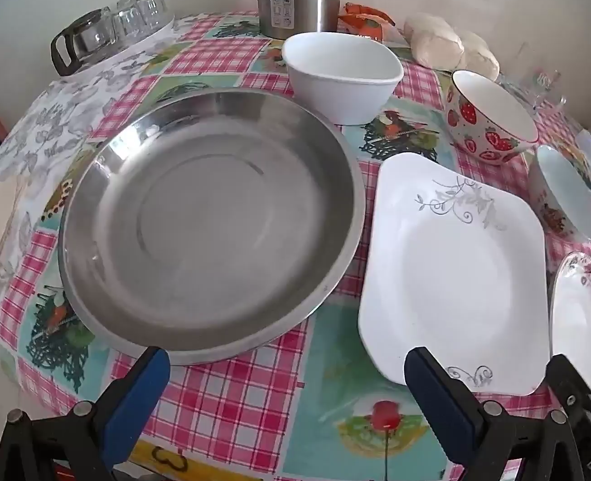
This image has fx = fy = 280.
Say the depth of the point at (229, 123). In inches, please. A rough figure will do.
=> 10 inches
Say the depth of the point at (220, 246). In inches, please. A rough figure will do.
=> 8 inches
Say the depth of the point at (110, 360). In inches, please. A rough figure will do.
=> 6 inches
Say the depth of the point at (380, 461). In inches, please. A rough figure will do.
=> 5 inches
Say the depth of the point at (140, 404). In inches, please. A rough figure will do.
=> 3 inches
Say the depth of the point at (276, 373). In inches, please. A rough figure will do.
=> 6 inches
